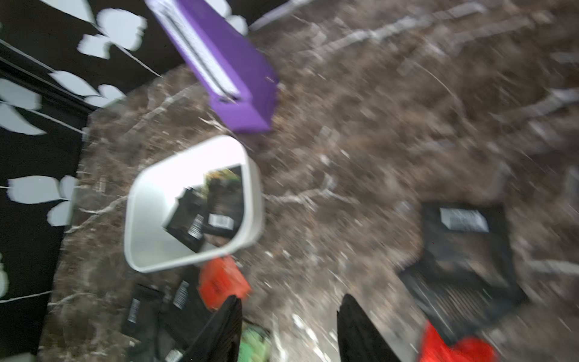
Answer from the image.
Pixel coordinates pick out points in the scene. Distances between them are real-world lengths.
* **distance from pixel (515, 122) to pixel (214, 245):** 0.428 m
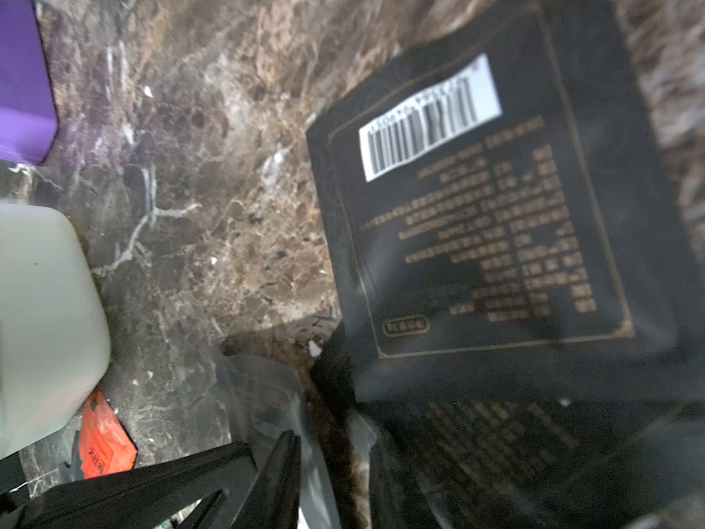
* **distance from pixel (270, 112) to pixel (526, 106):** 0.085 m
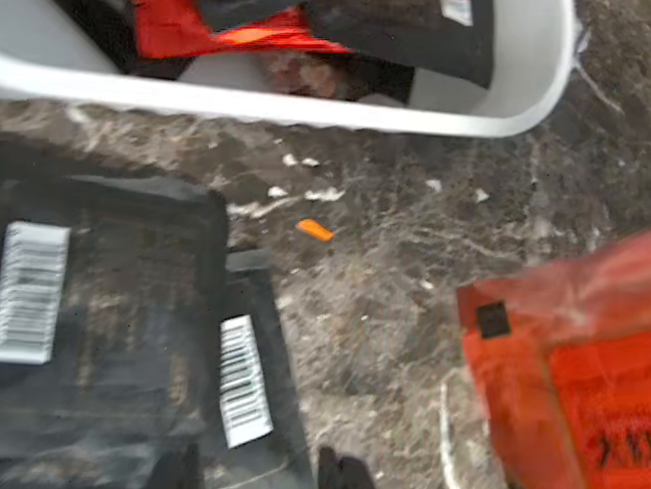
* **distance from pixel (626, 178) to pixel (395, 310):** 0.177 m
